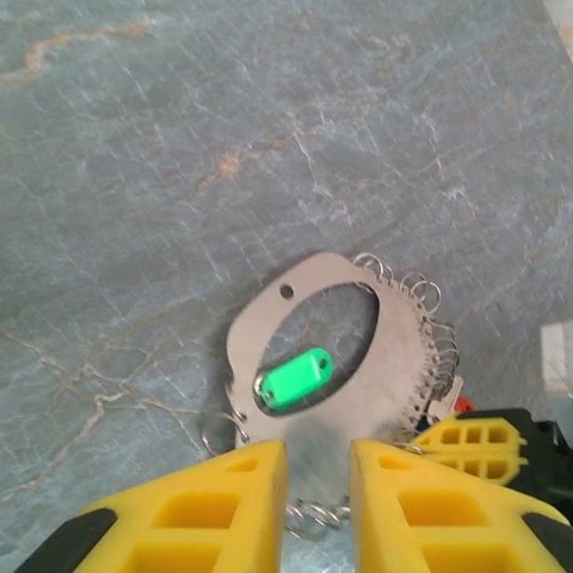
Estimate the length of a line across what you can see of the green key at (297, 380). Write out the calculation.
True span: about 2.1 cm
Edge pixels: (287, 362), (306, 396)
Span in pixels = sqrt((306 - 287)^2 + (396 - 362)^2) = 39 px
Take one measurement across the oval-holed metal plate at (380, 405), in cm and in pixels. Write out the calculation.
True span: about 12.0 cm
Edge pixels: (259, 295), (394, 440)
Span in pixels = sqrt((394 - 259)^2 + (440 - 295)^2) = 198 px
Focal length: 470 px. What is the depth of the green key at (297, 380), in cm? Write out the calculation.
Depth = focal length * true span / span in pixels = 470 * 2.1 / 39 = 25.3 cm
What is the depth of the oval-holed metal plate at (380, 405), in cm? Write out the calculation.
Depth = focal length * true span / span in pixels = 470 * 12.0 / 198 = 28.5 cm
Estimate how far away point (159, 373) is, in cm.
22.7
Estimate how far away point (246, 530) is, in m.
0.061
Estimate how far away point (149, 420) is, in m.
0.218
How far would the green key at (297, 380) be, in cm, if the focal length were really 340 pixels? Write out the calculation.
Depth = focal length * true span / span in pixels = 340 * 2.1 / 39 = 18.3 cm
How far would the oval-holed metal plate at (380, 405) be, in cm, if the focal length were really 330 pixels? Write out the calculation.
Depth = focal length * true span / span in pixels = 330 * 12.0 / 198 = 20.0 cm
